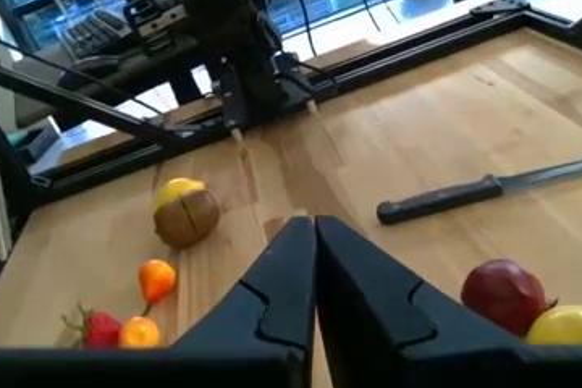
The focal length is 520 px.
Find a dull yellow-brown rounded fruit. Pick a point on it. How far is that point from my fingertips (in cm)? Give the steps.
Where the fingertips would meet: pixel (321, 234), depth ≈ 10.9 cm
Dull yellow-brown rounded fruit: pixel (186, 209), depth ≈ 51.8 cm
Forward = object depth - fingertip depth = 51.8 - 10.9 = 40.9 cm
Right of the fingertips ≈ -9.4 cm
Down from the fingertips ≈ 4.5 cm
Straight-line distance = √(forward² + right² + down²) = √(40.9² + (-9.4)² + 4.5²) = 42.2 cm
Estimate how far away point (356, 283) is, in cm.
7.4
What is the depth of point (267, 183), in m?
0.583
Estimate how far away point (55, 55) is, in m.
1.191
